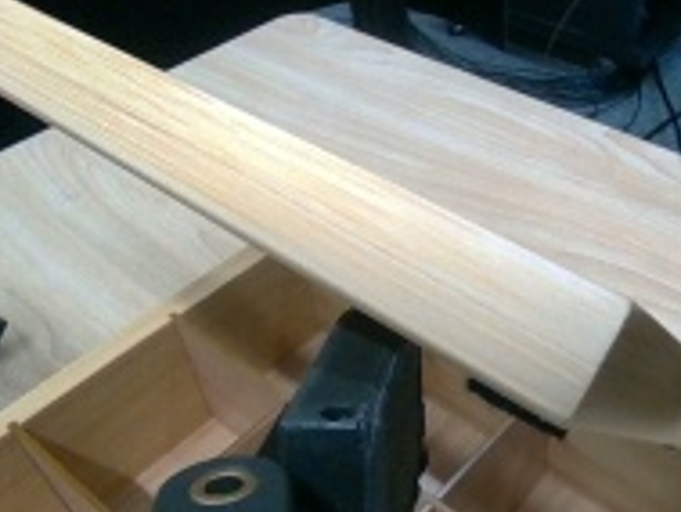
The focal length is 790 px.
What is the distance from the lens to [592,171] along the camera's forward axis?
49.9 centimetres

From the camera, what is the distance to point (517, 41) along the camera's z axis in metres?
1.752

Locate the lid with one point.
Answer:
(272, 196)

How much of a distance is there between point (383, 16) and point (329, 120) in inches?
41.95

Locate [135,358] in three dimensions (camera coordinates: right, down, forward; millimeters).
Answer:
(-79, 41, 328)

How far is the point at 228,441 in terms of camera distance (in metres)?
0.362

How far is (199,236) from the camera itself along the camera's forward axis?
493mm

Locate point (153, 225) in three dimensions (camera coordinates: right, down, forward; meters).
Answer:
(-0.110, -0.017, 0.506)

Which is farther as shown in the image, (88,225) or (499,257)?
(88,225)

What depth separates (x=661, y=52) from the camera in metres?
1.661

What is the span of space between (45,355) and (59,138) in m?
0.209

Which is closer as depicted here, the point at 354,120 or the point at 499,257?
the point at 499,257

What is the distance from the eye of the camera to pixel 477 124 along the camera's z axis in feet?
1.816

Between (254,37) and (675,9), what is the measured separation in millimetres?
1353

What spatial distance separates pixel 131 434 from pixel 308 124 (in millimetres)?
293

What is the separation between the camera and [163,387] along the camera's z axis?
13.54 inches

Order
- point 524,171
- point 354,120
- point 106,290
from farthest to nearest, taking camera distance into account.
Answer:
point 354,120 > point 524,171 > point 106,290

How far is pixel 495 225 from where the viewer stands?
1.538ft

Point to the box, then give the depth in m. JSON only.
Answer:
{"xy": [91, 430], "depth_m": 0.328}
